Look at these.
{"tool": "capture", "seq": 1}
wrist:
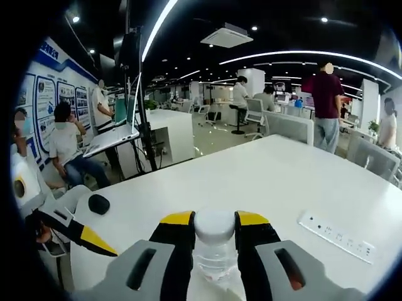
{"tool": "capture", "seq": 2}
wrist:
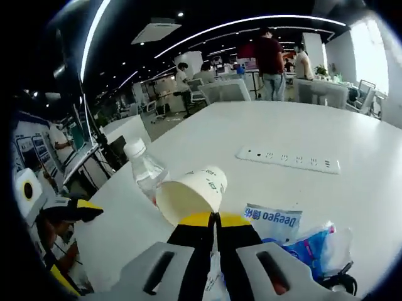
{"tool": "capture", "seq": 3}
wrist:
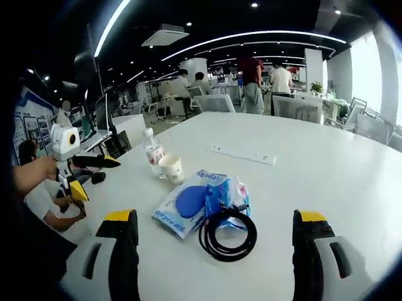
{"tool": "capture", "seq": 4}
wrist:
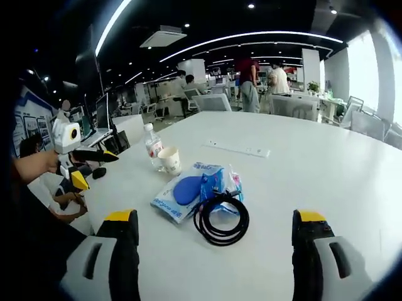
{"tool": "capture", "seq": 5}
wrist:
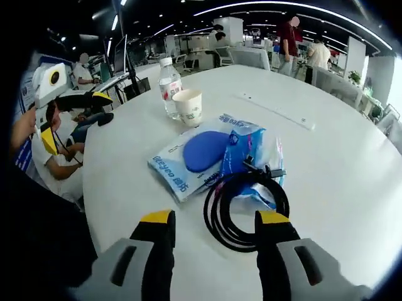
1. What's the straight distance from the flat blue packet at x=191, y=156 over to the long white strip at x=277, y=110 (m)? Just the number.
0.31
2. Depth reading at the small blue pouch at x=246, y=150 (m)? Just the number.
0.21
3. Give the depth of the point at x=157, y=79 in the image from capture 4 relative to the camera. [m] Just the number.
5.16
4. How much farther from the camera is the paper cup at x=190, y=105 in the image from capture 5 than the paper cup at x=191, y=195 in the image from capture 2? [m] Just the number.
0.15
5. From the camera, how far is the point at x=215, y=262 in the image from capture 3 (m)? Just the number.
0.20
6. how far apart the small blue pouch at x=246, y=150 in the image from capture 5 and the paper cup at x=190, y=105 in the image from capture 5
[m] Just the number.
0.16
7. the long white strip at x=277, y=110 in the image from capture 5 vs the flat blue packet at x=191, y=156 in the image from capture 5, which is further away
long white strip
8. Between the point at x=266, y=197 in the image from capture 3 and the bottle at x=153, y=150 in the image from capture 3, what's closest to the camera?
point at x=266, y=197 in the image from capture 3
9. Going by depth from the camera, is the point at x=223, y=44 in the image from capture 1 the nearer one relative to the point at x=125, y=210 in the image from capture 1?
no
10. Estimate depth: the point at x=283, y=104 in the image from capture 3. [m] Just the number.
0.96
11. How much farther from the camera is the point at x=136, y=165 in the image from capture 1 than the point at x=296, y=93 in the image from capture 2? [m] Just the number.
0.75
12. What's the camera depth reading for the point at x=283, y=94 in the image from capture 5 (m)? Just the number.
0.46
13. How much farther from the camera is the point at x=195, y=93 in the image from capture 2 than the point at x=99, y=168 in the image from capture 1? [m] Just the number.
1.69
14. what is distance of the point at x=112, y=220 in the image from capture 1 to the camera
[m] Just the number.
0.25
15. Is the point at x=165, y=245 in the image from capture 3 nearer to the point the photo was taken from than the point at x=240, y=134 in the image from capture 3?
yes
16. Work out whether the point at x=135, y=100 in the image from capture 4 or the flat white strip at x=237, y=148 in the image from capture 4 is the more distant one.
point at x=135, y=100 in the image from capture 4
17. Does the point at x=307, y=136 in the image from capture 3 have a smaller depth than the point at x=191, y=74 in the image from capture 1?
yes
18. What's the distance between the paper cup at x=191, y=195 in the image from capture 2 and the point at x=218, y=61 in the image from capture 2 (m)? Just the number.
3.65
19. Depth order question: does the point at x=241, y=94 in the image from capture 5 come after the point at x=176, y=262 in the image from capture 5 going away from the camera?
yes
